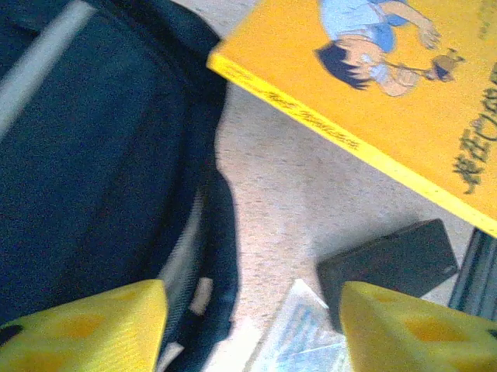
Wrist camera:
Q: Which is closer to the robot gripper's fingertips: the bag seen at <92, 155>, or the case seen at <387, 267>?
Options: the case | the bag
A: the bag
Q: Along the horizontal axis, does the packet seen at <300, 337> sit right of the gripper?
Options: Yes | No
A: Yes
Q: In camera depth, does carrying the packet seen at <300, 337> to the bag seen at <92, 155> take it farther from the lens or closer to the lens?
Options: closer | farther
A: closer
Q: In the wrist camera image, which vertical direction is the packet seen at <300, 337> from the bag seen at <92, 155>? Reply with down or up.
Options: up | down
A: down
